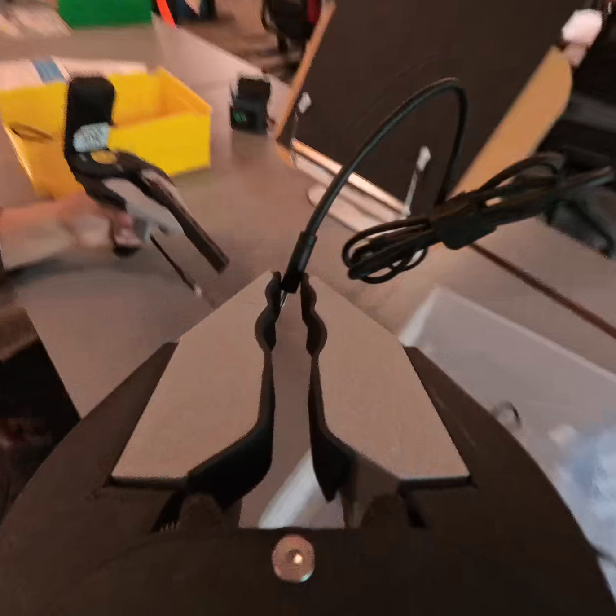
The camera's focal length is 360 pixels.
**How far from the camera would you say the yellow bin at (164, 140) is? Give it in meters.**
0.581

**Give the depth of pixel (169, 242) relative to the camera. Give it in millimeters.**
530

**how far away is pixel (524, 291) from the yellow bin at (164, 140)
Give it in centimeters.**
60.6

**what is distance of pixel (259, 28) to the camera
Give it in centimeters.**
391.7

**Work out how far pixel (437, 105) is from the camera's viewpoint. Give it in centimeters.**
44.5

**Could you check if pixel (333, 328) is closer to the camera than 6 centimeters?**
No.

